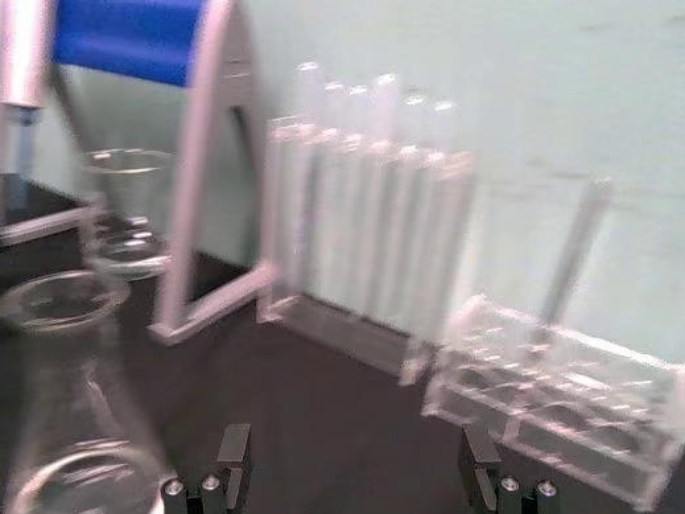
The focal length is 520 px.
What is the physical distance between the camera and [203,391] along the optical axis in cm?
39.0

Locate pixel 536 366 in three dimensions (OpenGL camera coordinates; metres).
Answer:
(0.160, -0.091, -0.427)

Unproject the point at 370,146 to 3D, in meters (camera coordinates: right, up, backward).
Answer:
(0.021, 0.084, -0.399)

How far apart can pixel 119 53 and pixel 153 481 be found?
1.185 ft

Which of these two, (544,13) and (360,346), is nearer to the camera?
(544,13)

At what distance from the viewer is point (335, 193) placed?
0.488 m

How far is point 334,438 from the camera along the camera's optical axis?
361 millimetres

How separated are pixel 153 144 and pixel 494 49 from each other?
41.1 cm

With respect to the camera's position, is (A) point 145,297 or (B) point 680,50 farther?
(A) point 145,297

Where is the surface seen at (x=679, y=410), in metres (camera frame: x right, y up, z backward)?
(0.214, -0.098, -0.329)

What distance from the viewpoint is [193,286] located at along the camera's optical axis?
54.2 cm

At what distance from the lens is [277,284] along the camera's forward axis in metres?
0.491

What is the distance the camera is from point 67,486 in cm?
22.0

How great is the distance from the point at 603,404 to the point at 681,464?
0.062m

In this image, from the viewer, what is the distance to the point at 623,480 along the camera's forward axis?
1.140 feet

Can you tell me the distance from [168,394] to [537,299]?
0.986 ft

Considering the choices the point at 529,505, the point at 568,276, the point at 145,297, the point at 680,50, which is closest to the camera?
the point at 529,505

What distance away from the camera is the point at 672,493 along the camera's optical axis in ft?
1.138

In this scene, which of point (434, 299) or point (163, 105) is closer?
point (434, 299)

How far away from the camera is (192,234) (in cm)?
42.5

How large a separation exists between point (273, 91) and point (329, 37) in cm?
8.0

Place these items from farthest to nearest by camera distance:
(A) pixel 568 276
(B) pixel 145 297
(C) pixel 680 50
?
(B) pixel 145 297
(A) pixel 568 276
(C) pixel 680 50

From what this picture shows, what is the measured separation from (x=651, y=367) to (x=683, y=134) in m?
0.169
